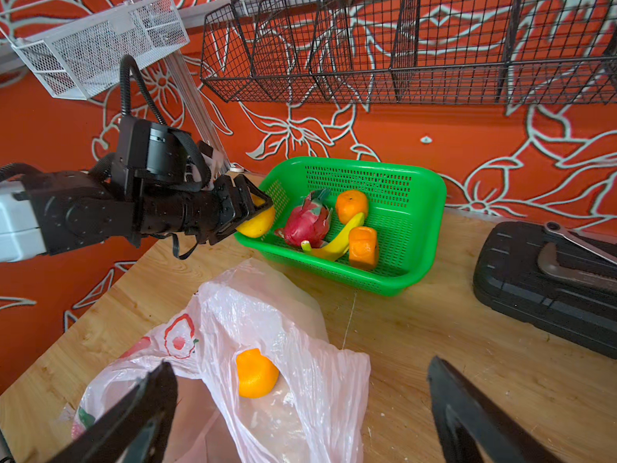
pixel <105, 20> camera depth (millimeters) ... 437
pixel <16, 133> distance from viewpoint (millimeters) ... 469
pixel <418, 288> z distance from camera (millimeters) ... 466
dist pixel <611, 358> to pixel <105, 20> (millimeters) ... 895
depth of pixel <473, 44> (millimeters) ... 384
pixel <611, 358> vs pixel <347, 42> farther ... pixel <347, 42>
